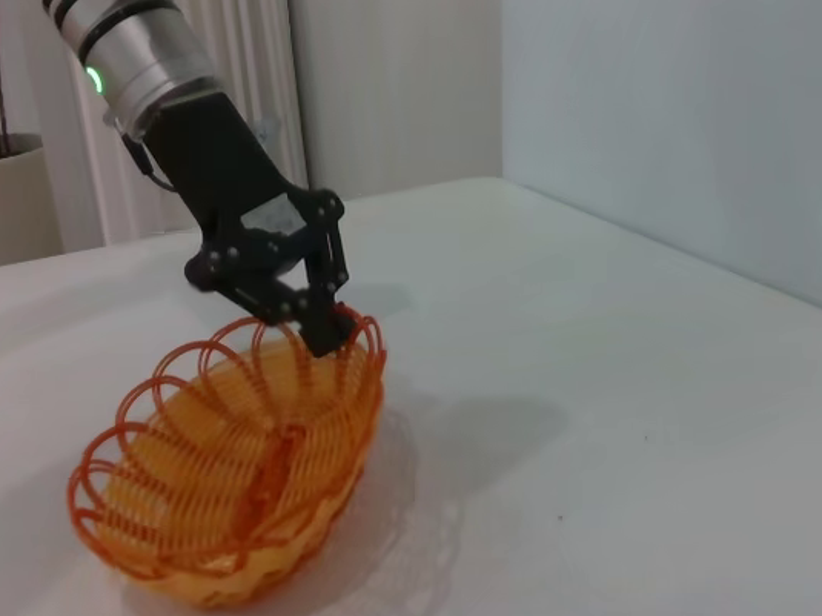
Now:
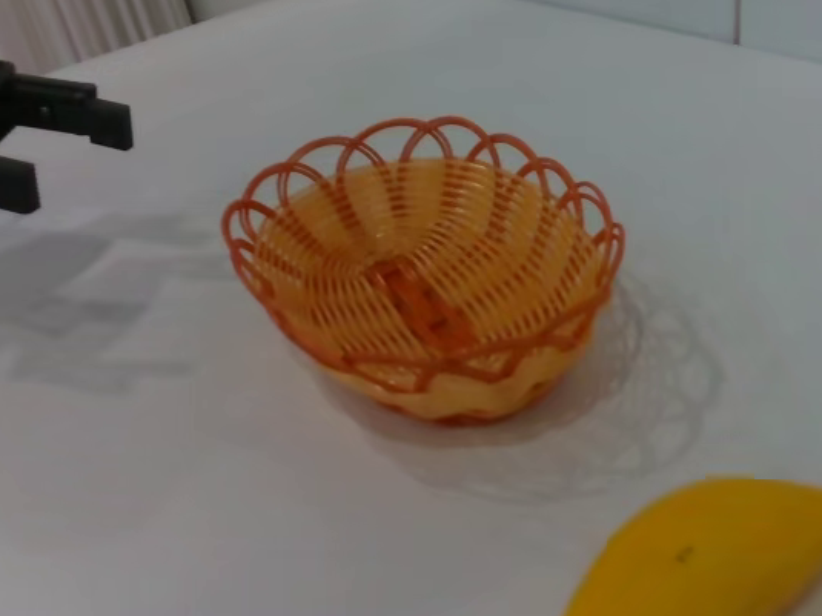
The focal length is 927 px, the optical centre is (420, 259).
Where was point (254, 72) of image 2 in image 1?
[372, 262]
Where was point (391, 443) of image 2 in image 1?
out of view
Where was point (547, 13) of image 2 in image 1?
[655, 249]
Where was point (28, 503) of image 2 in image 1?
out of view
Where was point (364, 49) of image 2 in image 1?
[477, 257]
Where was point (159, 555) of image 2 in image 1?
out of view
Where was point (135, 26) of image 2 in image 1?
hidden
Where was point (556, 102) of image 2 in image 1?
[658, 343]
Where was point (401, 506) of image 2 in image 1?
out of view
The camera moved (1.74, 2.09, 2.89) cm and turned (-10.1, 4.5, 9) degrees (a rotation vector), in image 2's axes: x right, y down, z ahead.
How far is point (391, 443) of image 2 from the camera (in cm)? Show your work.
In image 1: out of view, so can't triangulate
Depth ≈ 29.7 cm
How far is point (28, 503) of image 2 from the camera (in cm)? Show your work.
In image 1: out of view, so can't triangulate
Depth ≈ 30.3 cm
